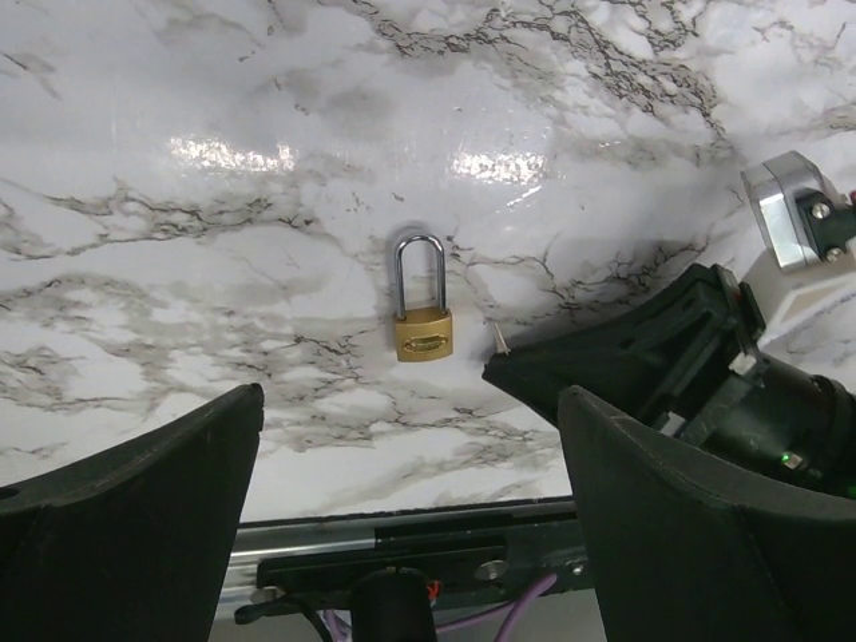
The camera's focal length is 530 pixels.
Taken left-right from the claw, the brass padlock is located 0.002 metres to the right.
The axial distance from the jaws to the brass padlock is 0.089 metres.
